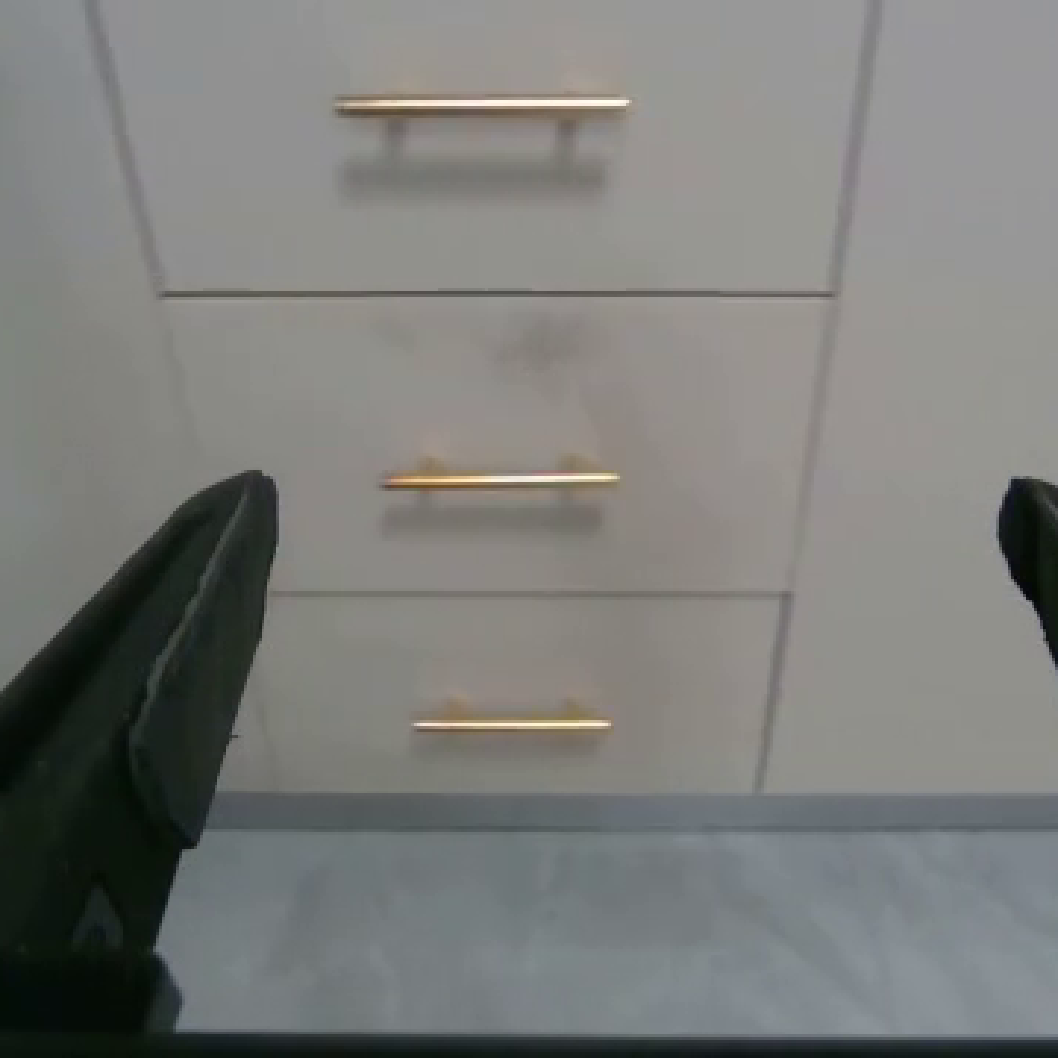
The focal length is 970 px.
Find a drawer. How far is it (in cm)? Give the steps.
Position in the image: (674, 195)
Opposite edges: (133, 145), (844, 145)
Size in the image = 844 − 133 = 711 px
True size ≈ 40.6 cm
Distance from the camera = focal length × true size / size in the image = 970 × 40.6 / 711 = 55.4 cm
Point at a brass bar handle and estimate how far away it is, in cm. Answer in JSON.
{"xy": [542, 107], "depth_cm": 53.0}
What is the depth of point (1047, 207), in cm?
58.0
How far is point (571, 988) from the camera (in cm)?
75.0
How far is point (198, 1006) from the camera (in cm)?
73.8
